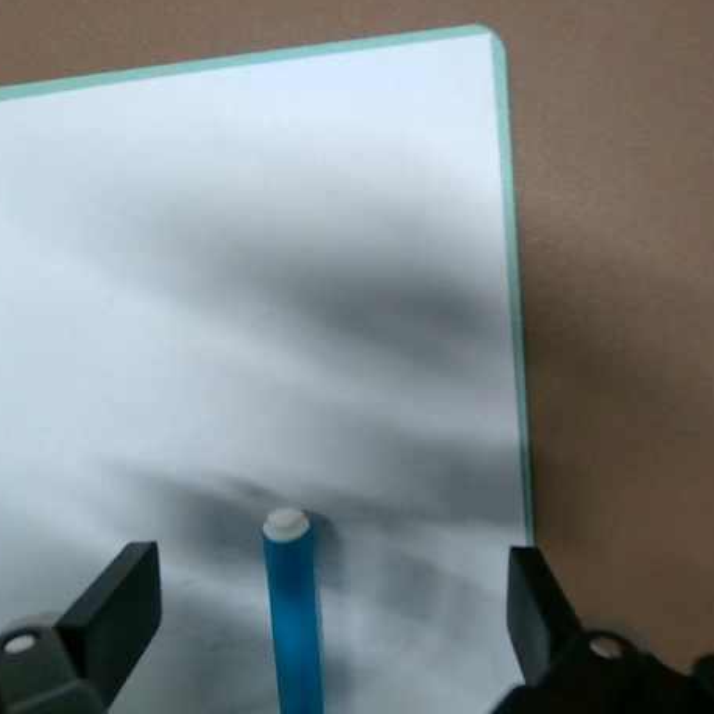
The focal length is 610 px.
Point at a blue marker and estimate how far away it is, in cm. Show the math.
Pixel: (290, 613)
Edges: (271, 612), (319, 609)
Size in the image = √((319 − 271)² + (612 − 609)²) = 48 px
Real size ≈ 1.6 cm
Depth = focal length × real size / size in the image = 610 × 1.6 / 48 = 20.3 cm
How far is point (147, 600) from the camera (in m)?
0.141
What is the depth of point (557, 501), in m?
0.201
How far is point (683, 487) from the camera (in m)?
0.197
